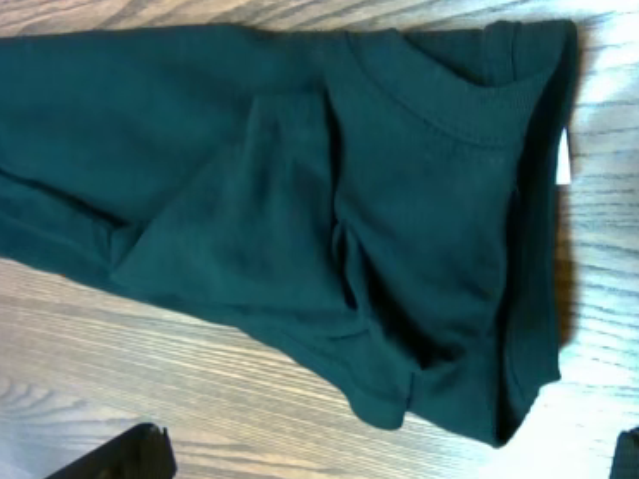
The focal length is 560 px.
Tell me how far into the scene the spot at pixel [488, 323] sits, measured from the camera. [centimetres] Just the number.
21.4

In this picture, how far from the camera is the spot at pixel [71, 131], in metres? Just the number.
0.342

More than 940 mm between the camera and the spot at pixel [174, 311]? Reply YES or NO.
NO

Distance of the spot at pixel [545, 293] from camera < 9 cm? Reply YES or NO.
NO

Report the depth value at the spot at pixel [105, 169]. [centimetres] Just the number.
33.4

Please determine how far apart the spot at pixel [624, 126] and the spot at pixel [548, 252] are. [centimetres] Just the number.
5.3

